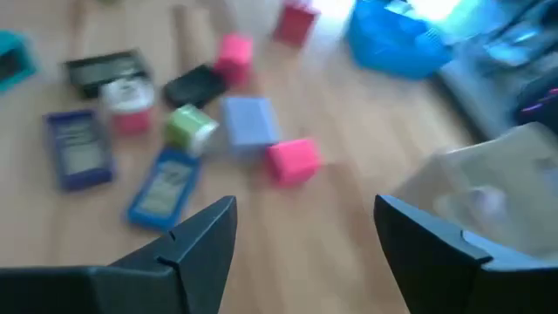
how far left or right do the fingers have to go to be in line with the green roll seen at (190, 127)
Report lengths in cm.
8.9 to the left

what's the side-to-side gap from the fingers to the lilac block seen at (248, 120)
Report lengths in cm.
4.4 to the left

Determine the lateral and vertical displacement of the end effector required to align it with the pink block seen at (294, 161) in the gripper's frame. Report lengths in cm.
0.2 to the left / 3.6 down

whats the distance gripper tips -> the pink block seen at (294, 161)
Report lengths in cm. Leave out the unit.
14.4

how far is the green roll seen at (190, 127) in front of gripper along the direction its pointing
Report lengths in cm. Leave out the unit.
13.3

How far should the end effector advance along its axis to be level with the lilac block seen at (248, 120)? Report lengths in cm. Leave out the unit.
16.4

